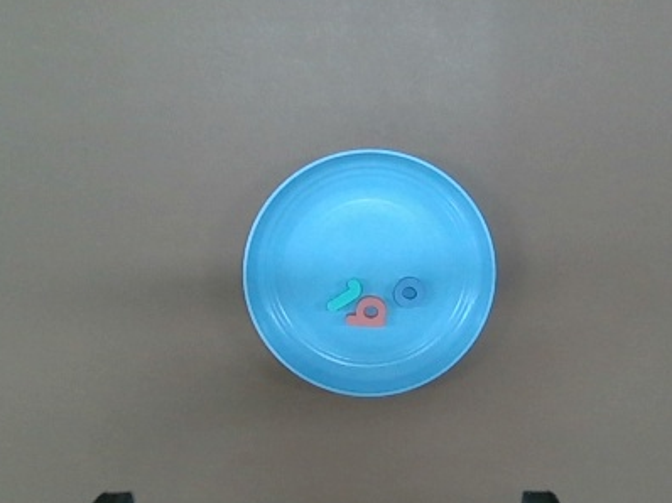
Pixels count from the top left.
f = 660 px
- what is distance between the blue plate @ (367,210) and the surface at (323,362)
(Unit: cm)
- about 12.9 centimeters
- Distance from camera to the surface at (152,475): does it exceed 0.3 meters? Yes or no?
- yes
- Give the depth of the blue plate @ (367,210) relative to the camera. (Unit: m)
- about 0.520 meters
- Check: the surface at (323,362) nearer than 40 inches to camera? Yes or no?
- yes
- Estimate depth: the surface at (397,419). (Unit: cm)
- about 55.4 centimeters
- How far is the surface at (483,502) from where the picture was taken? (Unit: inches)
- about 22.2 inches
